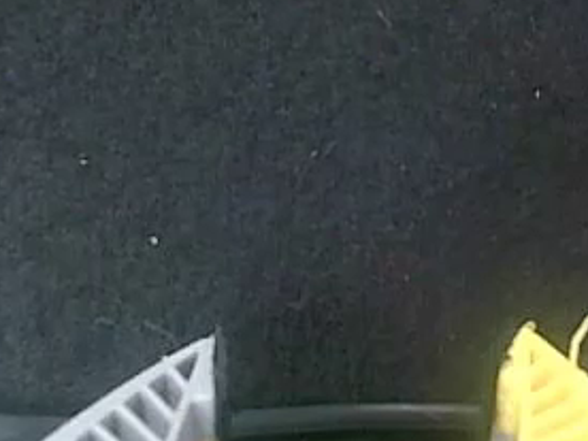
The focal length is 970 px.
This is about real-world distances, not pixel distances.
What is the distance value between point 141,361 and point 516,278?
0.071 meters

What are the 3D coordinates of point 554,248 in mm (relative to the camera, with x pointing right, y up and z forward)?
(50, -5, 184)

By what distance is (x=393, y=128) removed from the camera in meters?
0.188

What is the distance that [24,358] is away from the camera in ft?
0.545

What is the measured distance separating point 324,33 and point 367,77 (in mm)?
13

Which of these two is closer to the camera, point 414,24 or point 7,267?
point 7,267

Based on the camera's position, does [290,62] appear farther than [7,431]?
Yes

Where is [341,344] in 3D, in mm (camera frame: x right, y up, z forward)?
(9, -22, 173)

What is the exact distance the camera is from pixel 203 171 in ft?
0.592

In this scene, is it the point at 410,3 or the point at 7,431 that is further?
the point at 410,3

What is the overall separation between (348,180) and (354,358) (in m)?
0.034

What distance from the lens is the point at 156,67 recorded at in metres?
0.186

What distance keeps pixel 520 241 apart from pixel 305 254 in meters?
0.042

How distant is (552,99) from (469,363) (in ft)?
0.189

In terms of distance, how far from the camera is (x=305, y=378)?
17.1 centimetres

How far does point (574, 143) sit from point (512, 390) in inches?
3.12

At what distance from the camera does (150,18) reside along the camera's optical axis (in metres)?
0.189

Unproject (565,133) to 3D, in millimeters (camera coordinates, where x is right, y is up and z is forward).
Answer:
(54, 17, 193)

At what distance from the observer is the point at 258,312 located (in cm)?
17.3

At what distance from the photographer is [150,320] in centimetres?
17.1

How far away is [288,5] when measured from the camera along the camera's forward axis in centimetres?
19.4
